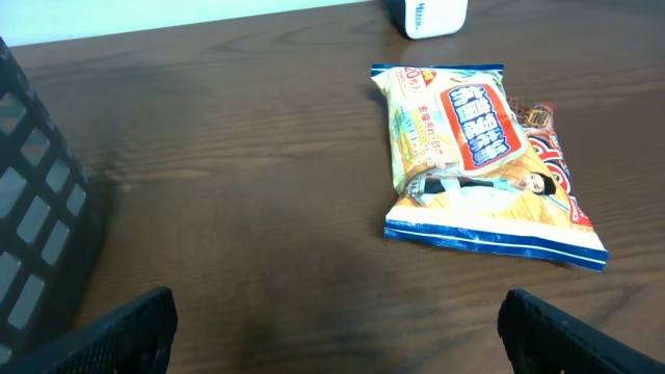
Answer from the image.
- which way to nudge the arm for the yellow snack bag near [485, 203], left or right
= right
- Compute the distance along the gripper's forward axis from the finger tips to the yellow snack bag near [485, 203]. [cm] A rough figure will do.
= 11
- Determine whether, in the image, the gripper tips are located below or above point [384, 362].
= above
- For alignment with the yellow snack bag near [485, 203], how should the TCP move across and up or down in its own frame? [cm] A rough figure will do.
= right by 9, then down by 3
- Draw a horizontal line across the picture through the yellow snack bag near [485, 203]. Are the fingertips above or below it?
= below
